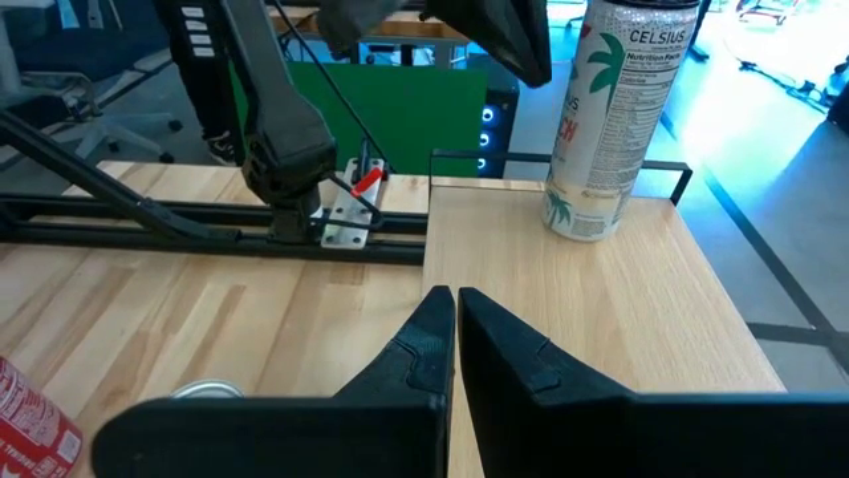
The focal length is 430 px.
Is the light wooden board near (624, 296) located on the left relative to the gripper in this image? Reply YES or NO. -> NO
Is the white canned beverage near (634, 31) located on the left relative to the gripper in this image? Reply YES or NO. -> NO
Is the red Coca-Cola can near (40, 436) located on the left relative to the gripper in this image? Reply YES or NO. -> YES
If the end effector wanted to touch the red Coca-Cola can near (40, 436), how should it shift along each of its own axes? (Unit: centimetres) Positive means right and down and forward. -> (-27.3, 17.6, 13.0)
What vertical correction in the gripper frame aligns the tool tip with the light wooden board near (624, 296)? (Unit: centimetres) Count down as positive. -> 7.7
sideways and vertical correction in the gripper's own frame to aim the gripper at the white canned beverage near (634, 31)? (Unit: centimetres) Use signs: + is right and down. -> (9.7, -7.6)
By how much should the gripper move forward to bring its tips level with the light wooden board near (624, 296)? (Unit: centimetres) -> 14.6
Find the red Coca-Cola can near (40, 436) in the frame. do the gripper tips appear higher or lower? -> higher
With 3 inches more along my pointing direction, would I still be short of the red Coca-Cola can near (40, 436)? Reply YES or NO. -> YES
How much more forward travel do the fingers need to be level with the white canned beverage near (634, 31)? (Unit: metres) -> 0.145
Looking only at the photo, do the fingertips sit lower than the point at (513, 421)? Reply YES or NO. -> NO
